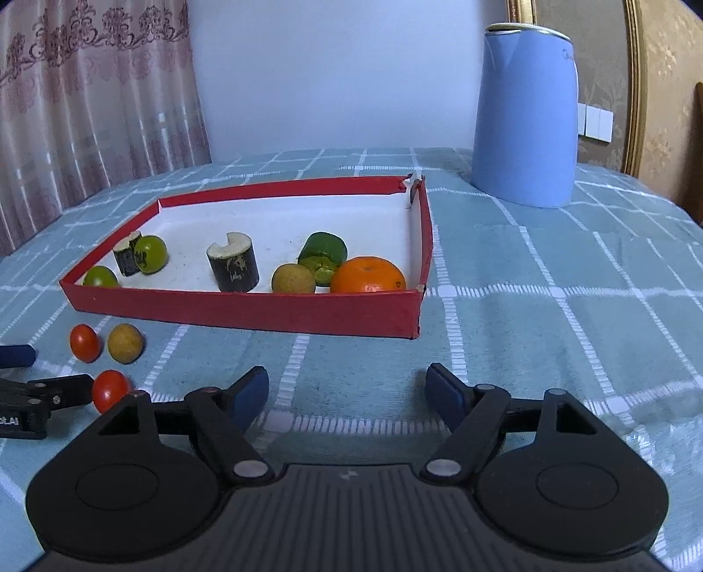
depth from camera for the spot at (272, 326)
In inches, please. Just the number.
7.8
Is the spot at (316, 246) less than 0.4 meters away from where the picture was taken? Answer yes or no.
Yes.
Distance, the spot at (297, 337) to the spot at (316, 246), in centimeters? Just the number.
6.5
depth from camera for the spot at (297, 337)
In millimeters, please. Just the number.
197
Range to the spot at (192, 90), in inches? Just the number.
44.0
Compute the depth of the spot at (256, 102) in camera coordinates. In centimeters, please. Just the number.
108.1
